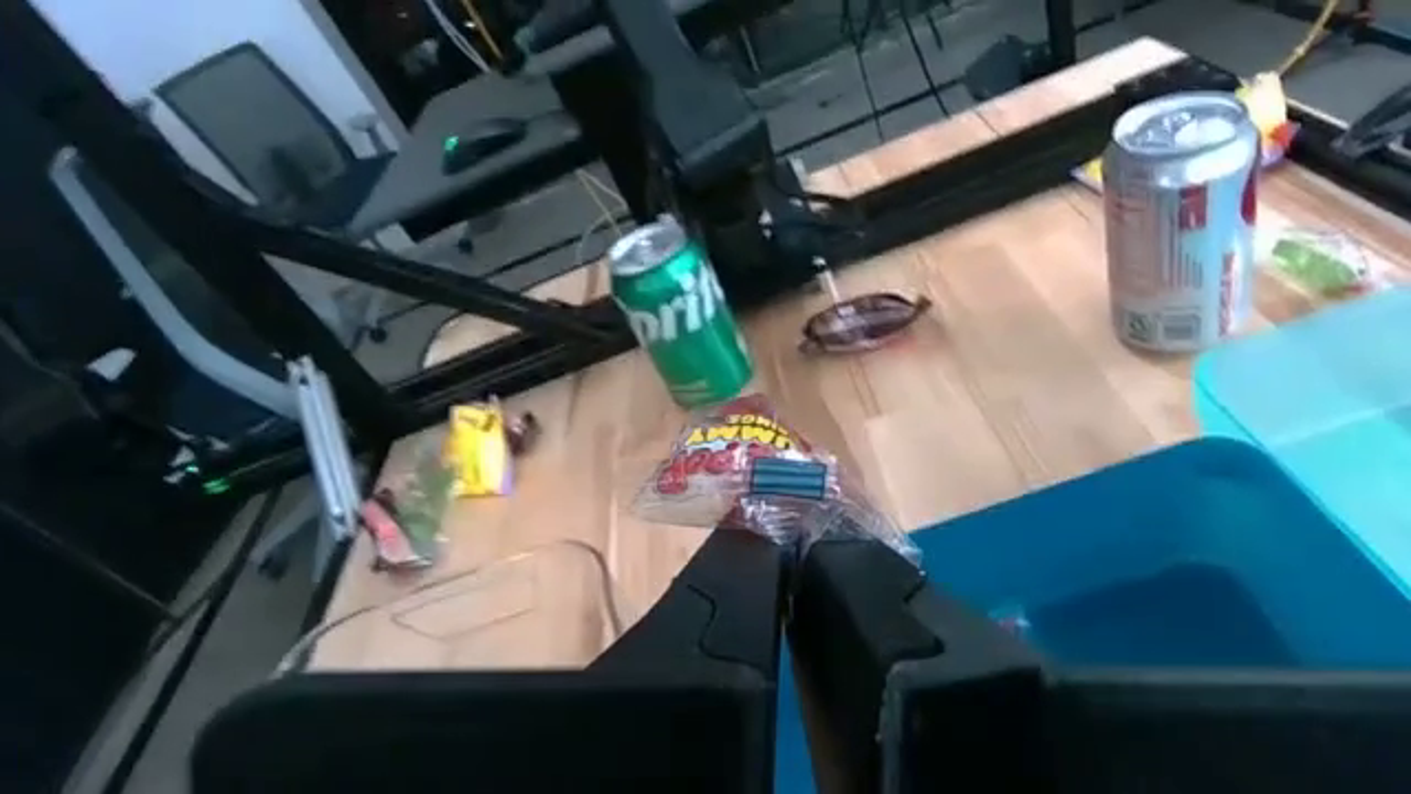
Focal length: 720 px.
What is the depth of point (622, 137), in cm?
94.5
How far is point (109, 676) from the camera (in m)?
1.920
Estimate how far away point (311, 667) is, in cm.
47.8
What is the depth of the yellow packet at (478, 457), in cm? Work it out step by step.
Physical size ≈ 7.4 cm
Edges: (478, 404), (478, 495)
Size in pixels = 495 - 404 = 91 px
Depth = focal length × physical size / size in pixels = 720 × 7.4 / 91 = 58.5 cm
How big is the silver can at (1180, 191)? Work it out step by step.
Physical size ≈ 12.8 cm
Edges: (1180, 93), (1180, 349)
Size in pixels = 349 - 93 = 256 px
